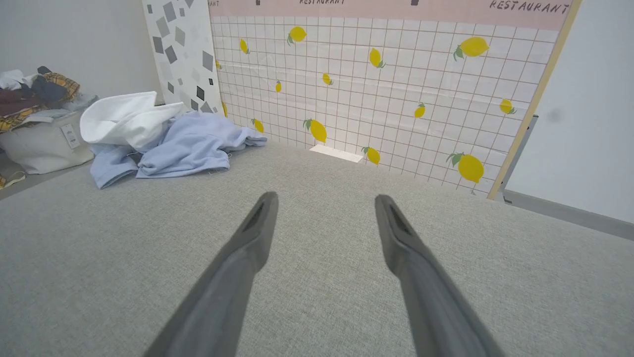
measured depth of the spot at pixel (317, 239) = 26.2cm
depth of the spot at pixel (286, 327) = 18.7cm
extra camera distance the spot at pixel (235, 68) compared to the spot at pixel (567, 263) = 86.3cm
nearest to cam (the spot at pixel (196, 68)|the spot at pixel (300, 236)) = The spot at pixel (300, 236)
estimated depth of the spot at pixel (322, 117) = 100.4cm
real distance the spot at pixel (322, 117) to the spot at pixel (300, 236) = 80.3cm
